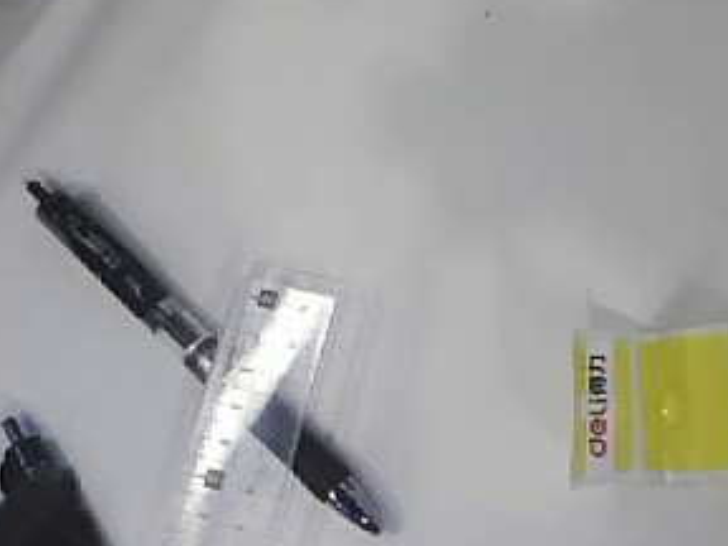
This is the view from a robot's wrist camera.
The surface at <337, 542> — depth (millimetres)?
About 338 millimetres
Check whether the distance from the camera to the surface at <509, 3> is below 160 millimetres.
Nope
How far away from the viewer does the surface at <49, 314> sit (millimetres)?
About 376 millimetres
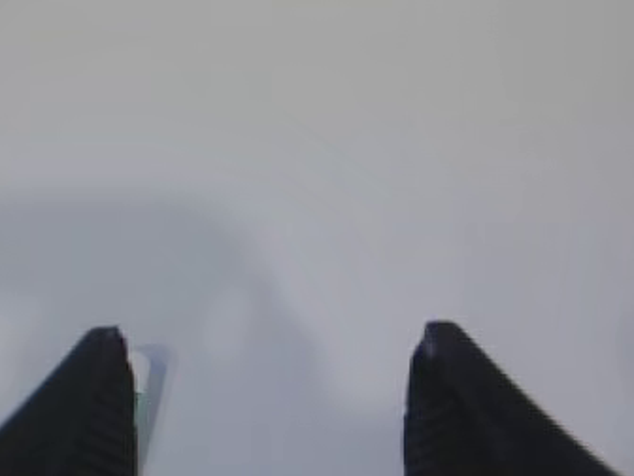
The surface at <621, 333> — depth (millimetres)?
About 306 millimetres
Check whether the distance from the camera to the surface at <576, 93> is below 700 millimetres.
Yep
How far away from the viewer does the surface at <444, 242> sit (millimetres)?
About 315 millimetres
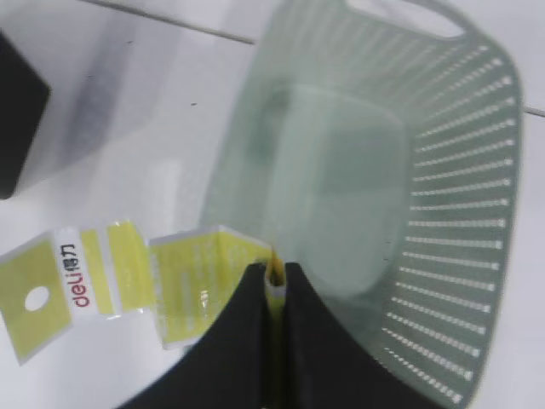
The surface at <239, 203> — depth (millimetres)?
About 282 millimetres
Check whether the distance from the camera to the surface at <139, 176> is below 400 millimetres.
Yep
How far away from the viewer does the surface at <491, 271> sit (millimetres)?
About 222 millimetres
